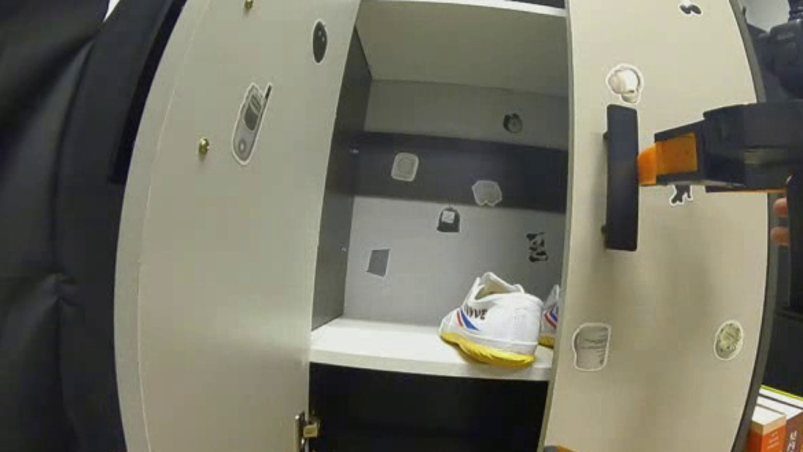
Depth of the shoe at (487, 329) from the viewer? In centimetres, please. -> Around 39.7 centimetres.
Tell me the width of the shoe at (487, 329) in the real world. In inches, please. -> Around 3.3 inches.
